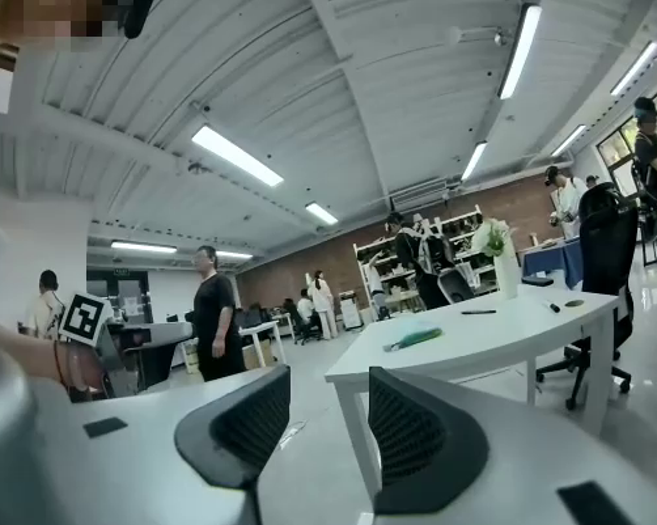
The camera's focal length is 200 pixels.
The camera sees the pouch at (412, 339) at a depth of 2 ft.
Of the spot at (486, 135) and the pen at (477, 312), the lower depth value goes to the pen at (477, 312).
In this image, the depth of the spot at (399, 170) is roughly 12 ft.
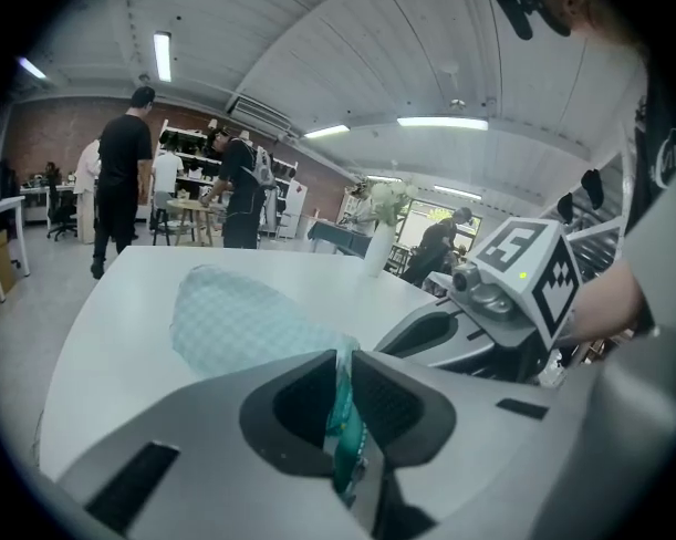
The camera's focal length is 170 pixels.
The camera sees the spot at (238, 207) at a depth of 4 ft.
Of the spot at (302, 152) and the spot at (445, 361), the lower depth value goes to the spot at (445, 361).
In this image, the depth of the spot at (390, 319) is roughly 1 ft.
